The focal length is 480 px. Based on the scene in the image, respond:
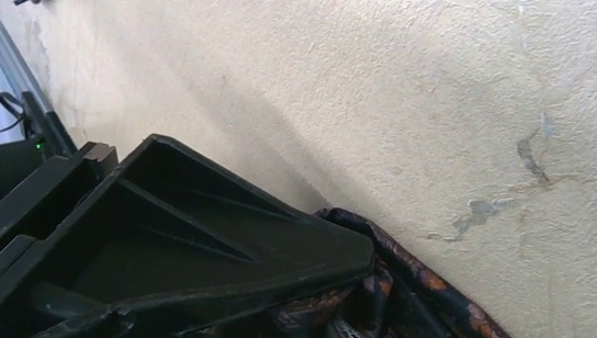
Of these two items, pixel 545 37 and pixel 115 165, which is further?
pixel 115 165

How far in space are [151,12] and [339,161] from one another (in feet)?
0.493

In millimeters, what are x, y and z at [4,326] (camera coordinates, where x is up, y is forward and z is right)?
(-36, 102, -66)

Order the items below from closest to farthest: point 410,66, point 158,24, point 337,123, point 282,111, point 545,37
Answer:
point 545,37
point 410,66
point 337,123
point 282,111
point 158,24

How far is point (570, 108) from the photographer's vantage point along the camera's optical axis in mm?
103

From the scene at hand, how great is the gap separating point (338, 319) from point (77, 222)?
7.9 centimetres

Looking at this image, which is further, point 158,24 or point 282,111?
point 158,24

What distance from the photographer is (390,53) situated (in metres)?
0.137

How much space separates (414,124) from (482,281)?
0.154ft

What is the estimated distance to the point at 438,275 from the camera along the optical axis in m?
0.141

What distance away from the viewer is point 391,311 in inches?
6.05

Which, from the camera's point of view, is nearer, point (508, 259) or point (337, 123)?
point (508, 259)

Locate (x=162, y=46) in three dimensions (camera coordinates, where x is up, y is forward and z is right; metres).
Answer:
(0.063, 0.251, -0.071)

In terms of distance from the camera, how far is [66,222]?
121 millimetres

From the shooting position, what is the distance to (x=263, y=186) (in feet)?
0.672

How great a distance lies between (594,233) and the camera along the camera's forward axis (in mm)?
104

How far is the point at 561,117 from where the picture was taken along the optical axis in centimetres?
10.5

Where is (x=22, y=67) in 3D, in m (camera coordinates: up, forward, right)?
(0.121, 0.564, -0.331)

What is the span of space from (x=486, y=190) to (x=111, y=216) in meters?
0.101

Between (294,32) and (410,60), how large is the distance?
0.050 m

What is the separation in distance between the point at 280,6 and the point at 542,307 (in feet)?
0.407

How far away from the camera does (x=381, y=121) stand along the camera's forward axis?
14.5 centimetres

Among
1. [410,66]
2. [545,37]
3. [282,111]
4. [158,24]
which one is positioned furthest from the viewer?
[158,24]
